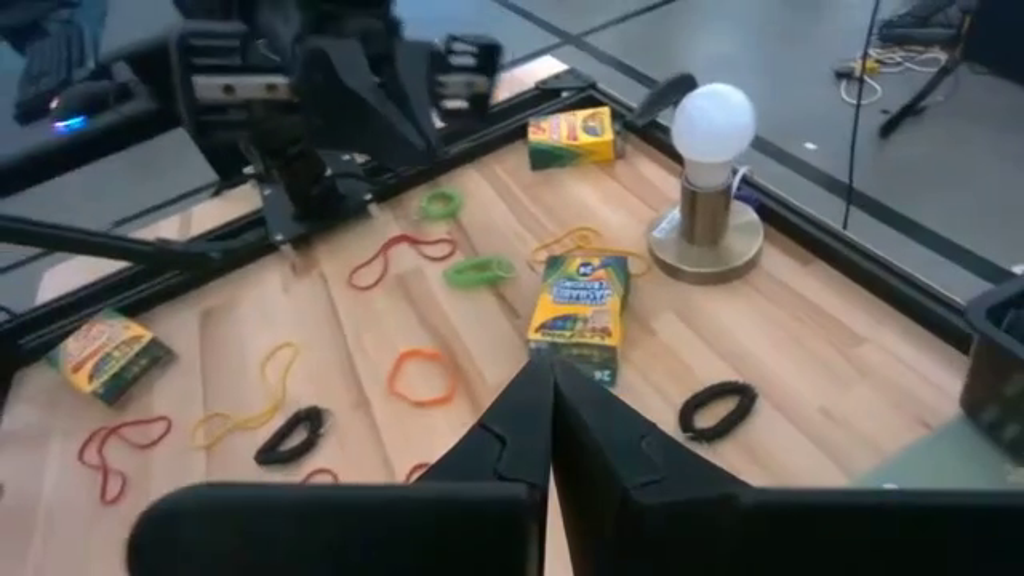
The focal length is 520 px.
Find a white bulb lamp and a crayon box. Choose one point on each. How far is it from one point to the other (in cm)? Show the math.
White bulb lamp: pixel (706, 239), depth: about 44.1 cm
Crayon box: pixel (584, 288), depth: about 43.6 cm
Offset in the image plane: about 11.3 cm
Depth offset = 44.1 - 43.6 = 0.5 cm
Straight-line distance = sqrt(offset in the image plane^2 + depth offset^2) = sqrt(11.3^2 + 0.5^2) = 11.3 cm
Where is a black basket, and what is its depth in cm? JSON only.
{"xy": [994, 386], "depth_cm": 15.8}
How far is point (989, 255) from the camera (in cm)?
137.9
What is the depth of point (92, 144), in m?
0.838
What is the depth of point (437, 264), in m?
0.528
